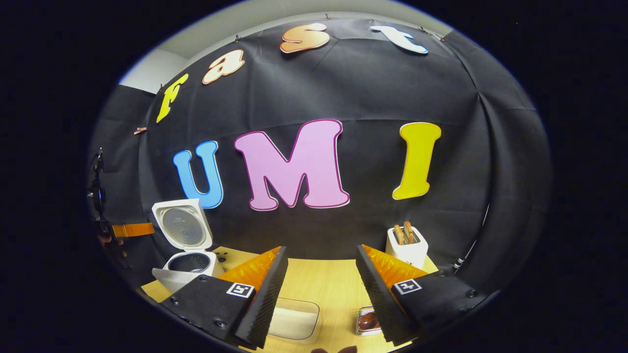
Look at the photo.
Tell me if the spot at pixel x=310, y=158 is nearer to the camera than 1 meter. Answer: Yes.
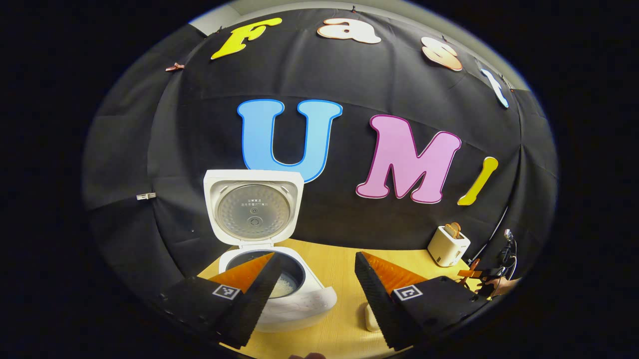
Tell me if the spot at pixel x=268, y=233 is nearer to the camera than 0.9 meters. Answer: Yes.
